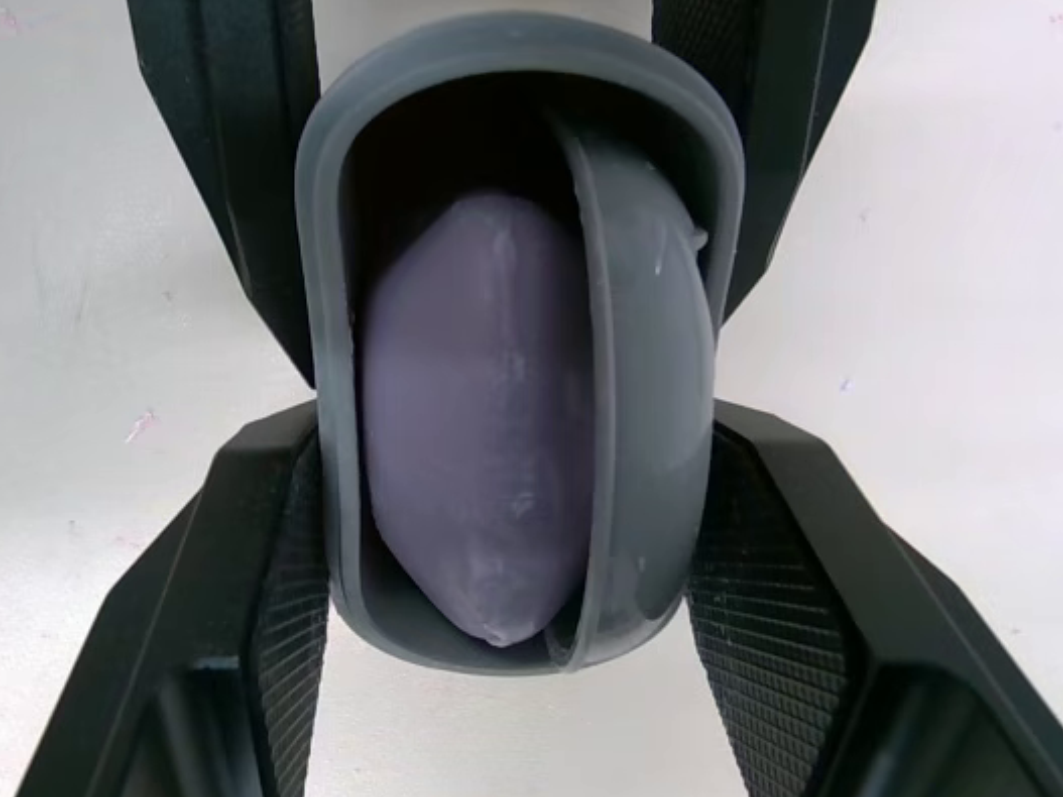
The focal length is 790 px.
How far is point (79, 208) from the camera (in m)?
0.14
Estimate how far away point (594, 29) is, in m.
0.07
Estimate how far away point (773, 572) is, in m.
0.07
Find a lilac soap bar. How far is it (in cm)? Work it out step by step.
Location: (475, 358)
Endpoints: (471, 196), (484, 638)
Span in pixels = sqrt((484 - 471)^2 + (638 - 196)^2) = 442 px
Actual span ≈ 4.1 cm
Depth = focal length * actual span / span in pixels = 790 * 4.1 / 442 = 7.3 cm
